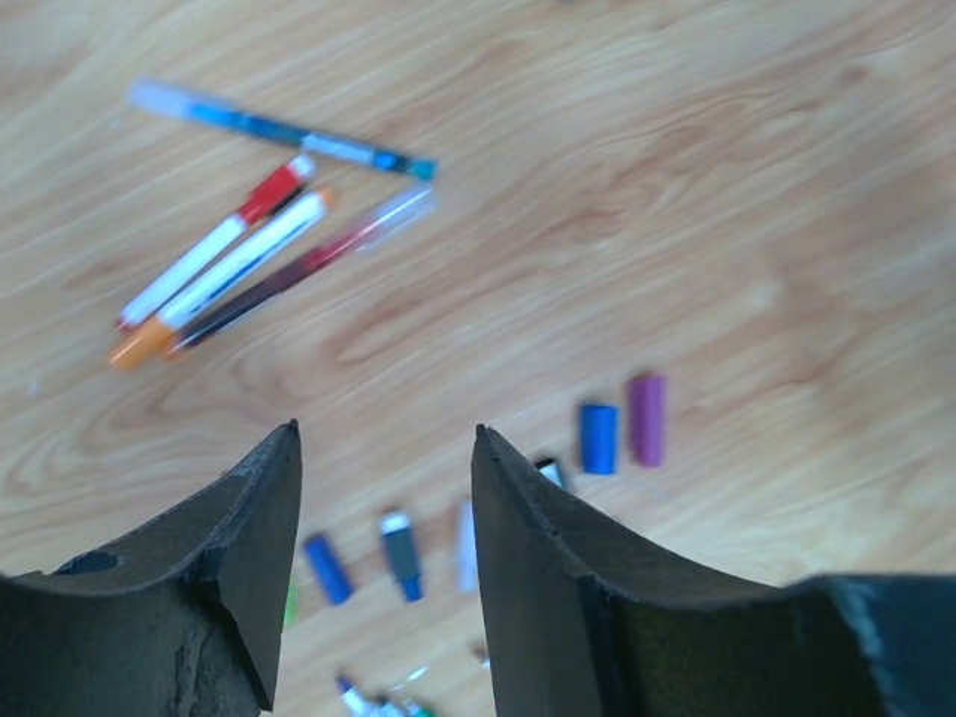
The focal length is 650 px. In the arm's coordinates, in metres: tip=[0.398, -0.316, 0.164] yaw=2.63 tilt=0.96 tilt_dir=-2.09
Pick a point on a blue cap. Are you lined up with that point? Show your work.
Blue cap: at (327, 568)
Where the gripper would land, going straight down: (383, 424)
Error right in the image ≈ -0.025 m
Error up in the image ≈ -0.064 m
Image right, in the arm's axes = (cos(yaw), sin(yaw)) = (cos(2.63), sin(2.63)) = (-0.872, 0.490)
Image up, in the arm's axes = (-sin(yaw), cos(yaw)) = (-0.490, -0.872)
Move = error right * image right + error up * image up = -0.025 * (-0.872, 0.490) + (-0.064) * (-0.490, -0.872) = (0.053, 0.044) m
Goal = tip + move = (0.398, -0.316) + (0.053, 0.044) = (0.451, -0.272) m
Length of the move = sqrt(0.053^2 + 0.044^2) = 0.069 m
Lined up (within 0.02 m)? 0.069 >= 0.02, so no
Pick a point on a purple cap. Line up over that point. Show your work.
Purple cap: at (649, 387)
Where the gripper would land, going straight down: (383, 424)
Error right in the image ≈ 0.120 m
Error up in the image ≈ 0.018 m
Image right, in the arm's axes = (cos(yaw), sin(yaw)) = (cos(2.63), sin(2.63)) = (-0.872, 0.490)
Image up, in the arm's axes = (-sin(yaw), cos(yaw)) = (-0.490, -0.872)
Move = error right * image right + error up * image up = 0.120 * (-0.872, 0.490) + 0.018 * (-0.490, -0.872) = (-0.113, 0.043) m
Goal = tip + move = (0.398, -0.316) + (-0.113, 0.043) = (0.285, -0.273) m
Length of the move = sqrt((-0.113)^2 + 0.043^2) = 0.121 m
Lined up to begin with (within 0.02 m)? 0.121 >= 0.02, so no
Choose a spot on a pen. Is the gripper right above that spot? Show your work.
Pen: at (160, 97)
Where the gripper would land, going straight down: (383, 424)
Error right in the image ≈ -0.104 m
Error up in the image ≈ 0.147 m
Image right, in the arm's axes = (cos(yaw), sin(yaw)) = (cos(2.63), sin(2.63)) = (-0.872, 0.490)
Image up, in the arm's axes = (-sin(yaw), cos(yaw)) = (-0.490, -0.872)
Move = error right * image right + error up * image up = -0.104 * (-0.872, 0.490) + 0.147 * (-0.490, -0.872) = (0.019, -0.179) m
Goal = tip + move = (0.398, -0.316) + (0.019, -0.179) = (0.417, -0.495) m
Length of the move = sqrt(0.019^2 + (-0.179)^2) = 0.180 m
Lined up (within 0.02 m)? 0.180 >= 0.02, so no
